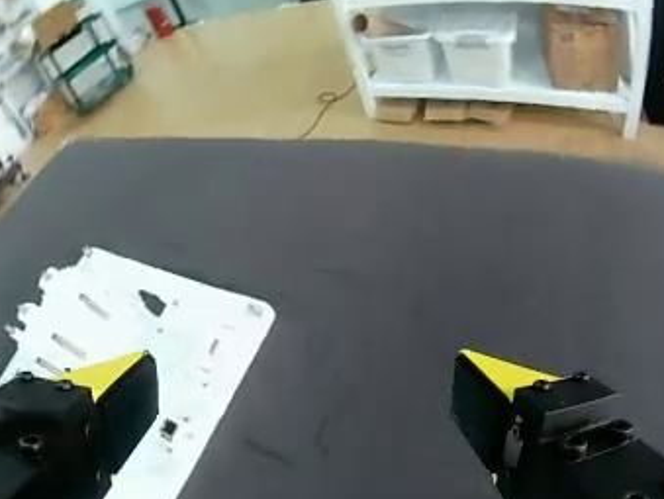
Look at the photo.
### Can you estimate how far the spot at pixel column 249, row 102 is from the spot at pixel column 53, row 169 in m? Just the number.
1.369

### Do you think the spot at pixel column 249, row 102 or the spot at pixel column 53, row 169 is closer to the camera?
spot at pixel column 53, row 169

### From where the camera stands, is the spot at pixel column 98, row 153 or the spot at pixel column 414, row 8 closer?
spot at pixel column 98, row 153

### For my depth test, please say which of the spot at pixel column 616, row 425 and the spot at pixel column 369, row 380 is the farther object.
spot at pixel column 369, row 380

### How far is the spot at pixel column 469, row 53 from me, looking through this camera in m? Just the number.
1.247

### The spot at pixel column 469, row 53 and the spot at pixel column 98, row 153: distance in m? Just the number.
1.180

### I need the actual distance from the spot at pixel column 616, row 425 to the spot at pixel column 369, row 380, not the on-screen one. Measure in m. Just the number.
0.244

